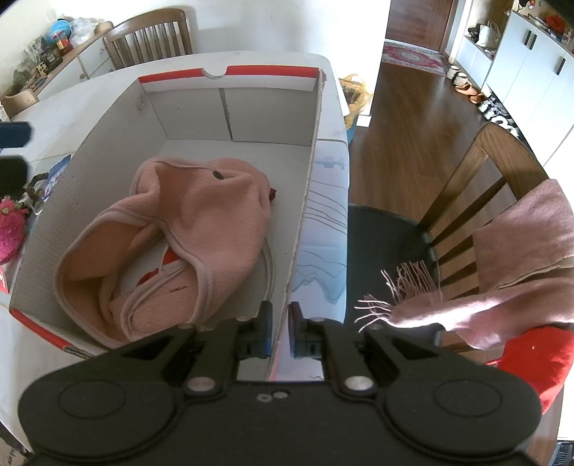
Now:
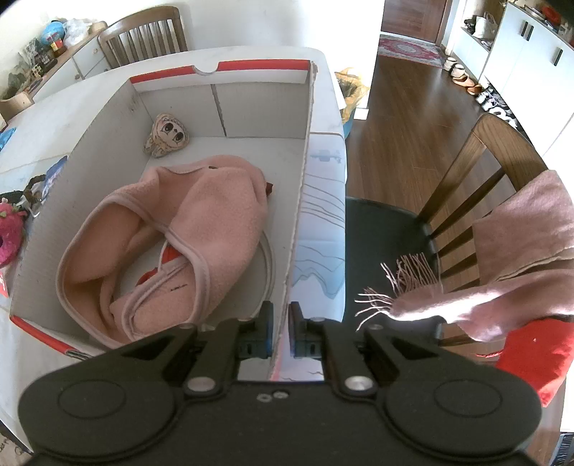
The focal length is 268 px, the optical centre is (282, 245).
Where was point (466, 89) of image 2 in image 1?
[469, 97]
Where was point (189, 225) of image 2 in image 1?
[194, 227]
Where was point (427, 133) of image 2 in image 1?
[429, 141]
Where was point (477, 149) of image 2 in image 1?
[479, 158]
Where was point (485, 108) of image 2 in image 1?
[487, 116]
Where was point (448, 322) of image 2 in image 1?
[447, 329]
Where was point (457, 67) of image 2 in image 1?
[460, 76]
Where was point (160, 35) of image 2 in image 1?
[165, 37]
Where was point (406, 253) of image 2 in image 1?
[406, 260]
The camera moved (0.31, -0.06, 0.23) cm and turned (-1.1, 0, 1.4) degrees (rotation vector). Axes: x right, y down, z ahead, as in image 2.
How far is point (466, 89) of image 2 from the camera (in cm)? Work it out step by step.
In image 1: (469, 97)
Lens distortion: too large to triangulate
Depth by eye ~ 156.0 cm
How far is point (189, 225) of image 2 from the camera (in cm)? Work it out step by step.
In image 1: (194, 227)
Lens distortion: small
With the camera's turn undone = (194, 227) rotated by (1.1, 0, -1.4) degrees = (193, 224)
Parallax in x = 193 - 189 = 4 px, too small to triangulate
Depth by eye ~ 20.3 cm
